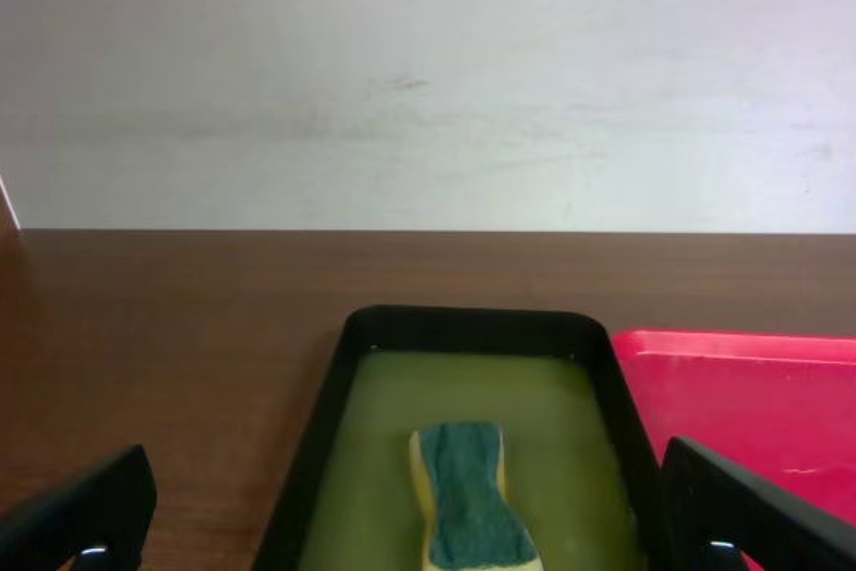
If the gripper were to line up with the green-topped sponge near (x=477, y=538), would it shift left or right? I'd say right.
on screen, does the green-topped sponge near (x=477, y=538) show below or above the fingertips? The green-topped sponge near (x=477, y=538) appears below the fingertips in the image.
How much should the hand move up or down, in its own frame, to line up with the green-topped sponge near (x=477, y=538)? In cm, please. Move the gripper 13.7 cm down.
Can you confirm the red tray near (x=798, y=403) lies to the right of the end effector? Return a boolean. True
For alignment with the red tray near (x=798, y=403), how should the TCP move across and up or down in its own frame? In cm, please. Shift 26.6 cm right and 15.3 cm down.
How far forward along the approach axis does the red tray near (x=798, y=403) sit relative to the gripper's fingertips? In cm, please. 20.8 cm ahead.
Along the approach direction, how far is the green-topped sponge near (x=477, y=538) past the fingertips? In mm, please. 91 mm more.
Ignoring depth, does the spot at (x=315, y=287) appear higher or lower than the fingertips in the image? The spot at (x=315, y=287) is higher in the image.
